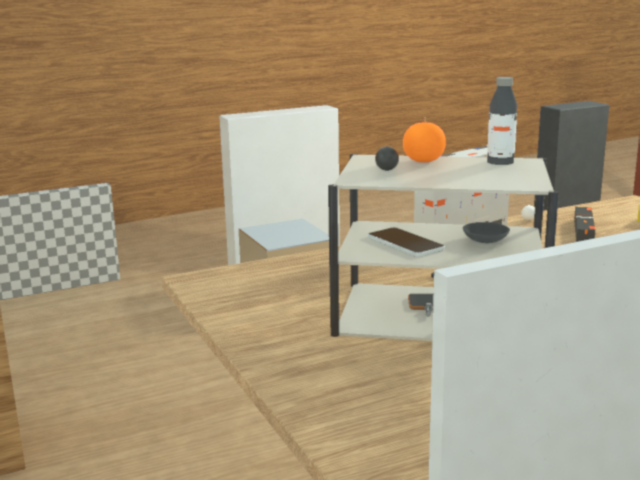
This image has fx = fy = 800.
From where the camera is, is the box near (584, 224) the more distant one compared to the bottle near (502, 124)?
yes
What's the depth to the bowl near (486, 231)? Round it. Answer in a sentence.
As far as I can tell, the bowl near (486, 231) is 1.6 meters from the camera.
Give me the range from the camera to the ball near (387, 158). Round it. Answer in a sentence.
The camera sees the ball near (387, 158) at a depth of 1.5 meters.
Is the distance from the camera to point (379, 210) greater than the distance to point (588, 221)?
yes
Find the distance between point (433, 167) and the camera. Round it. Tell me briefly.
Point (433, 167) appears at a camera distance of 1.5 meters.
please estimate depth for point (596, 192)
Round it. Answer in a sentence.
The distance from the camera to point (596, 192) comes out to 3.7 meters.
Let me check the distance from the bottle near (502, 124) to the ball near (387, 158). Round it. Answer in a sentence.
As the crow flies, the bottle near (502, 124) to the ball near (387, 158) is 0.2 meters.
